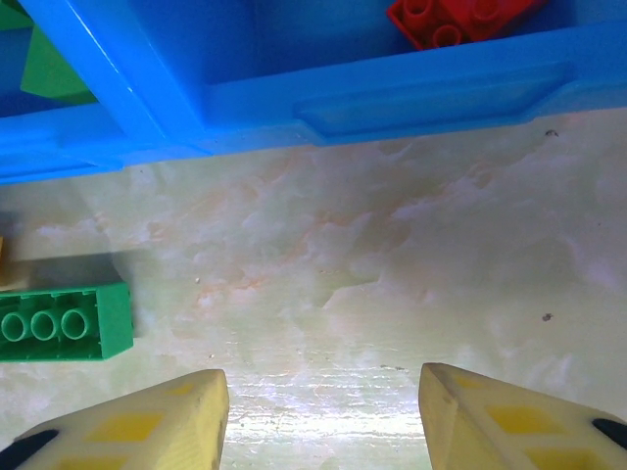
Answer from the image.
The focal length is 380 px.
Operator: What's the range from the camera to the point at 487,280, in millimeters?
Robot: 153 mm.
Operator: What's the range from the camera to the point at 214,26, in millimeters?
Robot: 123 mm.
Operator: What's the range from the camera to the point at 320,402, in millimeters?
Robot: 167 mm.
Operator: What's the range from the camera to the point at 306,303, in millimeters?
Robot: 167 mm.
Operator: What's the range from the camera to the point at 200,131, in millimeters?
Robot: 115 mm.
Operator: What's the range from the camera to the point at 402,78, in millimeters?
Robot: 104 mm.
